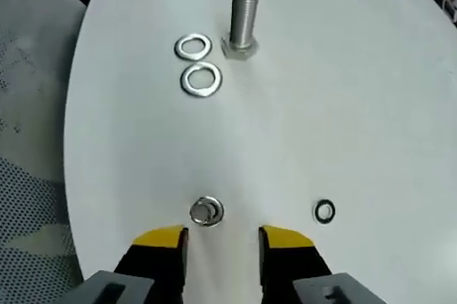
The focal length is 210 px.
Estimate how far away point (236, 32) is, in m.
0.160
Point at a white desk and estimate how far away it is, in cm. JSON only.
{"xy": [378, 95], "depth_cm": 17.0}
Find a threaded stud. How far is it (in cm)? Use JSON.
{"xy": [244, 19], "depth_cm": 14.4}
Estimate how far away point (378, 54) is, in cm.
19.2
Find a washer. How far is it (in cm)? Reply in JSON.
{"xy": [205, 211], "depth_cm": 13.8}
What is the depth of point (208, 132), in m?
0.159
